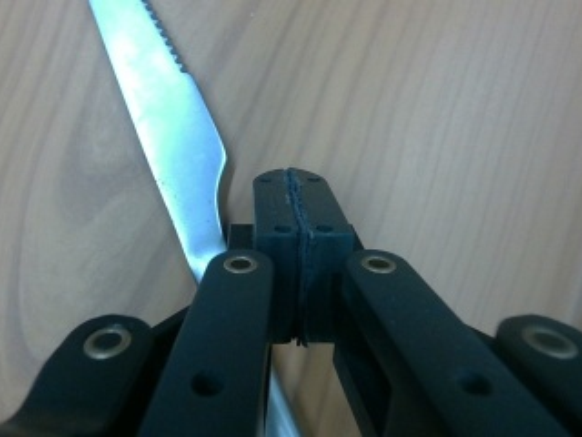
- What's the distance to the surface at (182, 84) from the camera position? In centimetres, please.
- It's about 11.5 centimetres away.
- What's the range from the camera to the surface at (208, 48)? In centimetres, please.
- 11.6 centimetres, roughly.
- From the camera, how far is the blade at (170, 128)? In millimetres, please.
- It's about 113 millimetres away.
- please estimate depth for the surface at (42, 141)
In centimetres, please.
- The surface at (42, 141) sits about 11.2 centimetres away.
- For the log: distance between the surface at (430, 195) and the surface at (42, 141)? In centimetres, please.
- 11.5 centimetres
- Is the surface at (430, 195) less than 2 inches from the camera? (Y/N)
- N.
